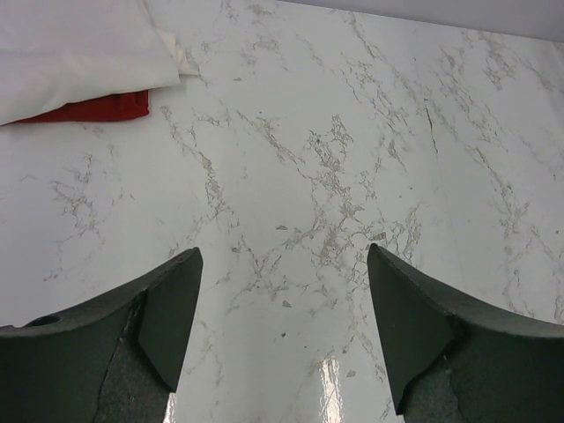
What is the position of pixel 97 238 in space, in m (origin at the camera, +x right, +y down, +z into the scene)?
(-0.211, 0.028, 0.381)

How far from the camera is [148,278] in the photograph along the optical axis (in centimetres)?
10.6

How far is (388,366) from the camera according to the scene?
120 mm

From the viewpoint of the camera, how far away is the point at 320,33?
0.554 meters

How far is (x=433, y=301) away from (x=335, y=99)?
46.8 centimetres

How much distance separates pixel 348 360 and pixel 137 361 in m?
0.341

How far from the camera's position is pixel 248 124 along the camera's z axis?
46.9cm

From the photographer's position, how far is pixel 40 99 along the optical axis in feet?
1.209

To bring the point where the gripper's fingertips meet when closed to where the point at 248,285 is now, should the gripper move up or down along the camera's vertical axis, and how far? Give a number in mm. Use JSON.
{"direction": "down", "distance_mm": 64}

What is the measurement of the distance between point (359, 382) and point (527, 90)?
57.2cm

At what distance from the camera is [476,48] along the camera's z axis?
0.614 metres

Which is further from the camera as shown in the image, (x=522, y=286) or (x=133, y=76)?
(x=522, y=286)

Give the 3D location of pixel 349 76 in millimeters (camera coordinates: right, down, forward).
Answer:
(96, -212, 534)

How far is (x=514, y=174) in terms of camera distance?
52.6 centimetres

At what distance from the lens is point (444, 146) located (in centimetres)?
51.9

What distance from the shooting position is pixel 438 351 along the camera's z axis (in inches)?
3.14

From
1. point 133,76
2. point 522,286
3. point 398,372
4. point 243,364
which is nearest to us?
point 398,372

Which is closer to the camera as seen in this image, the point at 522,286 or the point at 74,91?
the point at 74,91

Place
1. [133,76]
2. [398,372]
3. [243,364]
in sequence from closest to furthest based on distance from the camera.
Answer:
[398,372] → [243,364] → [133,76]

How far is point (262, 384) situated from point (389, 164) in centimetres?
32.8

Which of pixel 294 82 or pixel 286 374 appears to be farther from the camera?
pixel 294 82

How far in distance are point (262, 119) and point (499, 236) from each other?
369mm

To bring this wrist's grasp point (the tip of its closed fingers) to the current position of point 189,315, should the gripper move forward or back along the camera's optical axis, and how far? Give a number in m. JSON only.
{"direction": "back", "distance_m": 0.020}

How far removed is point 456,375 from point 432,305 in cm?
1.7

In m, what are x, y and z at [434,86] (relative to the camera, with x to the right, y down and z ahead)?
(0.241, -0.206, 0.560)

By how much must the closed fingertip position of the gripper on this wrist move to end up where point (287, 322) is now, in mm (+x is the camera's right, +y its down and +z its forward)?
(2, 105, 238)

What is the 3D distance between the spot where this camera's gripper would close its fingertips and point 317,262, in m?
0.275
